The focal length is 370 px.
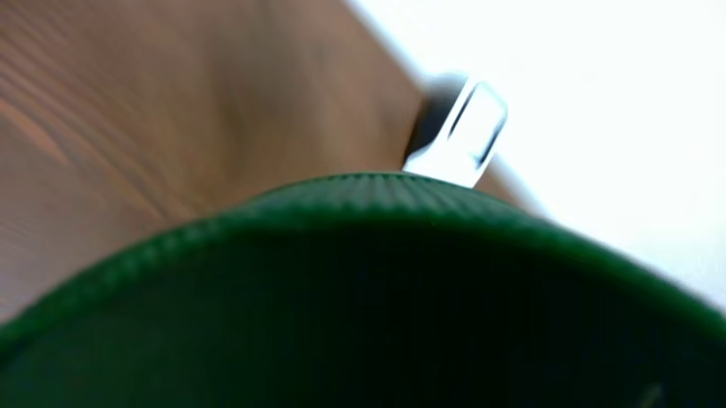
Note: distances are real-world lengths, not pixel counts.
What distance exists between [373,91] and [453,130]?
0.12 m

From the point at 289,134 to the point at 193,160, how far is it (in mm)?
106

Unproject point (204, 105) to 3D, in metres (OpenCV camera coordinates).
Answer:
(-0.151, -0.093, 0.344)

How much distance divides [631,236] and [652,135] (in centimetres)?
24.4

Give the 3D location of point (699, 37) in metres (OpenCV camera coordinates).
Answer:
(0.329, -0.164, 0.359)

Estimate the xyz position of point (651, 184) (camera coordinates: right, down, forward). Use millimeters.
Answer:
(411, -29, 524)

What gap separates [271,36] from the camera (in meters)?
0.40

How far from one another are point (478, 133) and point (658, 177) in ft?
0.88

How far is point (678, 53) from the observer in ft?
1.24

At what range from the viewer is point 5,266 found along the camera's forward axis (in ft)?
0.79

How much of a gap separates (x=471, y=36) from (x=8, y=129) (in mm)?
447

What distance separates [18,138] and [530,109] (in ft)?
1.75

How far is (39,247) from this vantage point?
0.831ft

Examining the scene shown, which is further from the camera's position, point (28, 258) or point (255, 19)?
point (255, 19)

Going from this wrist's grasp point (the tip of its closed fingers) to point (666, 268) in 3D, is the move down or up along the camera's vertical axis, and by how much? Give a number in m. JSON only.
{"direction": "down", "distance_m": 0.083}

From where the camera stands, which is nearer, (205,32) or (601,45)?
(205,32)

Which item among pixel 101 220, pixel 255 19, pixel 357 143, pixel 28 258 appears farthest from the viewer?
pixel 357 143

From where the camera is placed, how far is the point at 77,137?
27.7 cm

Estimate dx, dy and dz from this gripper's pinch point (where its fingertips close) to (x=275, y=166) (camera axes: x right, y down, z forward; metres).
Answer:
(-0.092, -0.074, 0.286)

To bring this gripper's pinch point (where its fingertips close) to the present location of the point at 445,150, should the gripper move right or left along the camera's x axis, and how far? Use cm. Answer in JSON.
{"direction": "right", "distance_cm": 9.8}

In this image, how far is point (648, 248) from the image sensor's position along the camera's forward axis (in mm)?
644

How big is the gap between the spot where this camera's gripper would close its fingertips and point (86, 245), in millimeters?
270

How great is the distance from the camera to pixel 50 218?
0.852 feet

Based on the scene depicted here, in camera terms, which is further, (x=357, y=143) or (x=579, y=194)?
(x=579, y=194)

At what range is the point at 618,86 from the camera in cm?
42.6

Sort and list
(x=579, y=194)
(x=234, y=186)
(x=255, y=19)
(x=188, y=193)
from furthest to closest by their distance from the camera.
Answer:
1. (x=579, y=194)
2. (x=255, y=19)
3. (x=234, y=186)
4. (x=188, y=193)

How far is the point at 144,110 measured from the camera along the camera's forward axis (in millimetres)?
310
